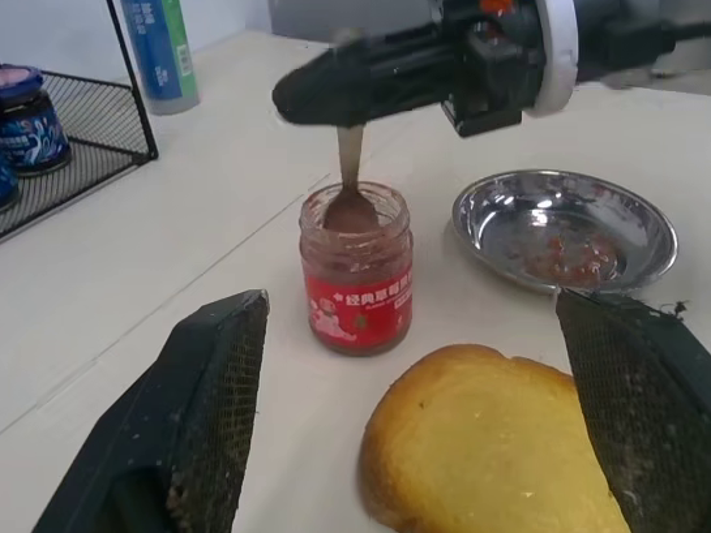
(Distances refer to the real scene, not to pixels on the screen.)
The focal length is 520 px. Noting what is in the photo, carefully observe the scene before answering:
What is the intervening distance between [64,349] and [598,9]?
0.312 metres

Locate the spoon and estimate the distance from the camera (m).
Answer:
[348,162], 0.245 m

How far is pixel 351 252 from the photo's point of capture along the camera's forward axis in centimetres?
23.8

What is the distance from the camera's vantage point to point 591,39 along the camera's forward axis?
0.192 meters

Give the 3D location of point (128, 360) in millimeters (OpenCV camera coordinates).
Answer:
(-124, 52, 285)

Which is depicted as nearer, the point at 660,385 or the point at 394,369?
the point at 660,385

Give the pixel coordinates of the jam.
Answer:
(351, 222)

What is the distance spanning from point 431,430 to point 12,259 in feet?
1.034

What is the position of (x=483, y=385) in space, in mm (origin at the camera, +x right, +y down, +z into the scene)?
(59, 55, 237)

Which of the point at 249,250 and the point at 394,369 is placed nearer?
the point at 394,369

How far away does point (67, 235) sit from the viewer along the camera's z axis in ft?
1.259

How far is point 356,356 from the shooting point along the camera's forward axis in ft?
0.909

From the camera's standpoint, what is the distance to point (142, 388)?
67 millimetres

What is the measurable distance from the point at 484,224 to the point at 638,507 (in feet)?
0.965

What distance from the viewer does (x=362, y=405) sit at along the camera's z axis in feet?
0.831

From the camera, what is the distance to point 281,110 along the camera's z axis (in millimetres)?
211

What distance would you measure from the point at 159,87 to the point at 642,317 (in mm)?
591

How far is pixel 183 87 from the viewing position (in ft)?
1.881

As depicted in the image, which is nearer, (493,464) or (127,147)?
(493,464)

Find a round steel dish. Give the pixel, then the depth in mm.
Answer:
[566, 224], 357 mm
